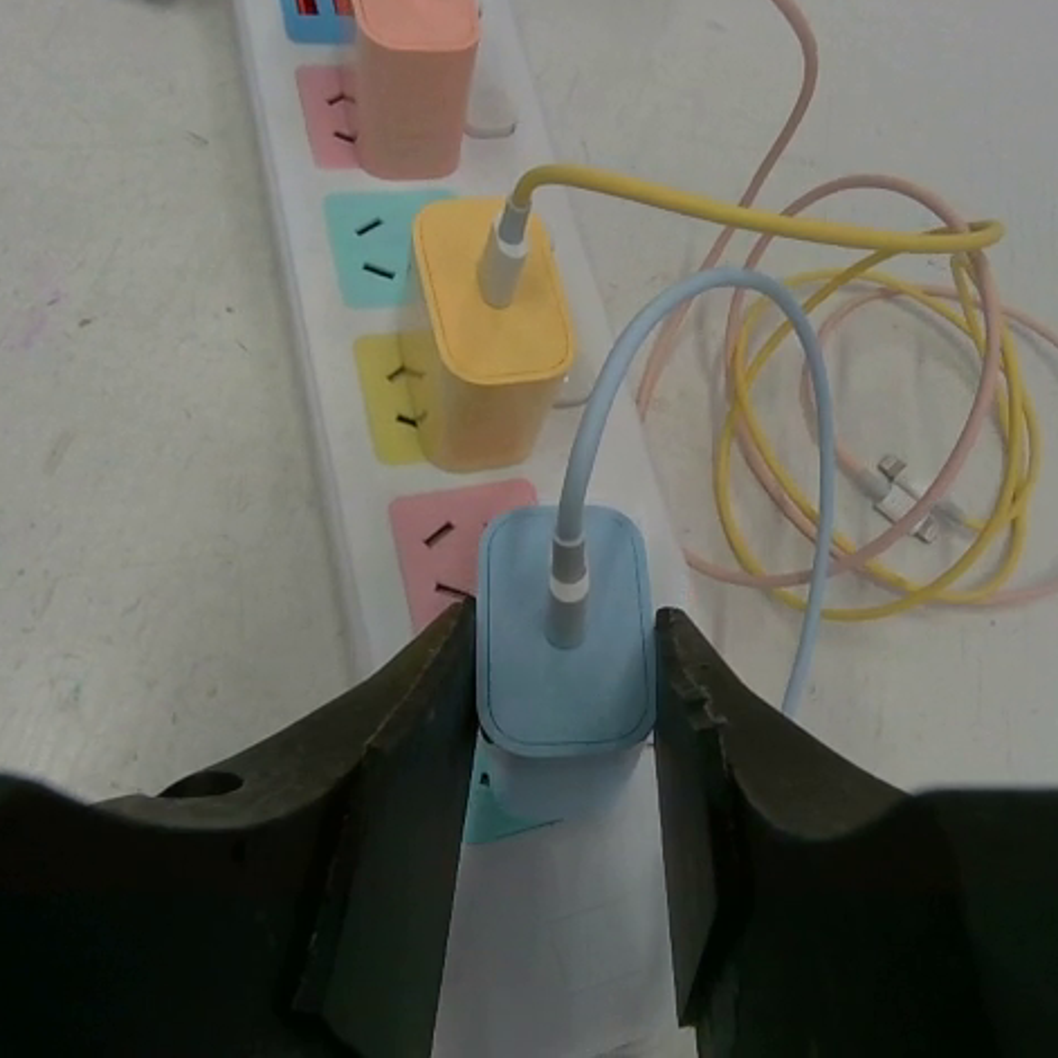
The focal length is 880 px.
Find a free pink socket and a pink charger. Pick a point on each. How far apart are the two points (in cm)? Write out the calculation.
Free pink socket: pixel (326, 90), depth: about 23.0 cm
Pink charger: pixel (416, 41), depth: about 18.9 cm
Offset in the image plane: about 3.4 cm
Depth offset = 23.0 - 18.9 = 4.1 cm
Total distance = sqrt(offset in the image plane^2 + depth offset^2) = sqrt(3.4^2 + 4.1^2) = 5.3 cm
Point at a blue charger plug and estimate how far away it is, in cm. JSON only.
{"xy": [567, 715], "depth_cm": 13.5}
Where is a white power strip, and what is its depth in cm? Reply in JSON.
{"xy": [555, 969], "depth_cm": 17.5}
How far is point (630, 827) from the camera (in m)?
0.19
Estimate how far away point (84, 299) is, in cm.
22.4
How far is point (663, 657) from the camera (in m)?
0.13
